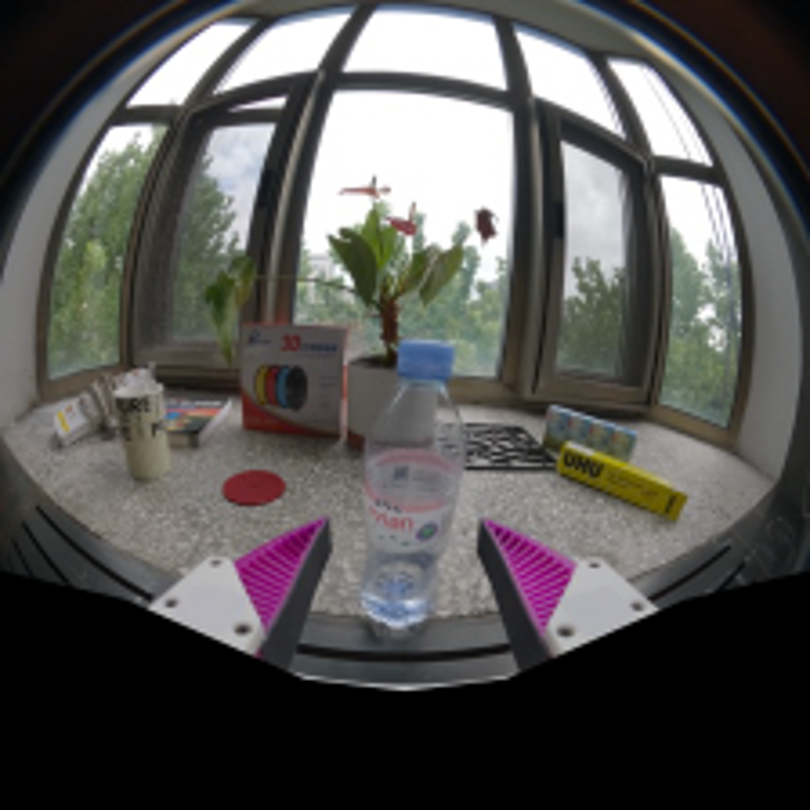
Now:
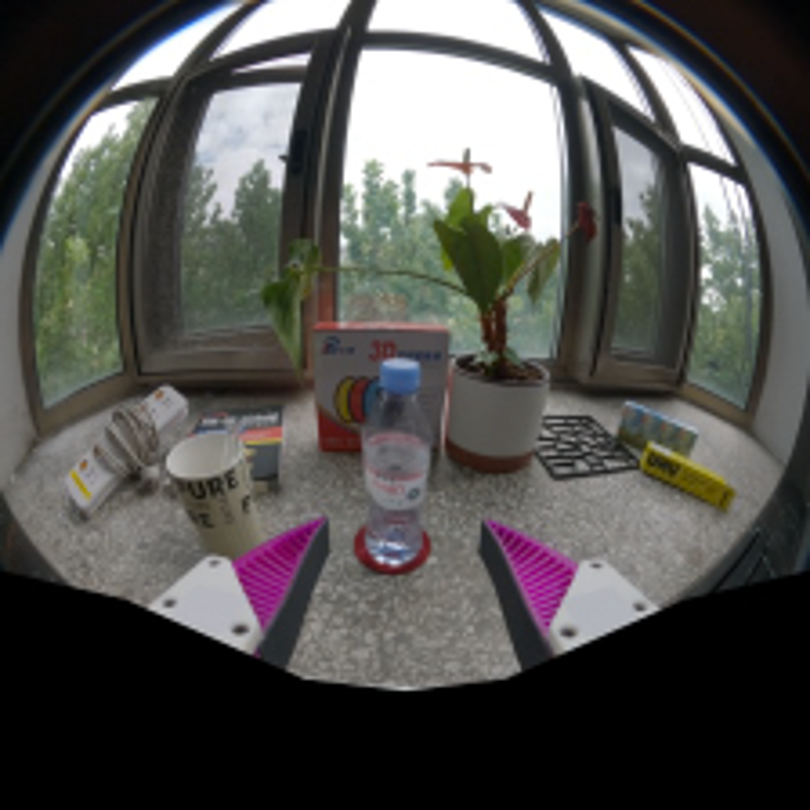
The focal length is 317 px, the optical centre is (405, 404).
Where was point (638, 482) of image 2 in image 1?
[548, 482]
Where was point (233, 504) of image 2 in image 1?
[144, 424]
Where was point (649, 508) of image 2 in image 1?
[549, 505]
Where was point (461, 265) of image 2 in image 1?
[352, 270]
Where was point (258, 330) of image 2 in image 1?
hidden
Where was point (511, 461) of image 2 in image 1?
hidden
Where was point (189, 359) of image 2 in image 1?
[170, 357]
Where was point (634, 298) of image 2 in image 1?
[590, 316]
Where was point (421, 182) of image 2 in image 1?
hidden
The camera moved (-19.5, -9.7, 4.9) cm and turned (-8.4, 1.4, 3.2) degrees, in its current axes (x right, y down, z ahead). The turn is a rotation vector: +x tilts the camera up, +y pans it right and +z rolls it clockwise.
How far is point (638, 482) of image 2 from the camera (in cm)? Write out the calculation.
Match in image 1: (548, 482)
Lens distortion: too large to triangulate
Depth by eye ≈ 44.5 cm
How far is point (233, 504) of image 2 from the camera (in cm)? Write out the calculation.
Match in image 1: (144, 424)
Lens distortion: too large to triangulate
Depth by eye ≈ 26.2 cm
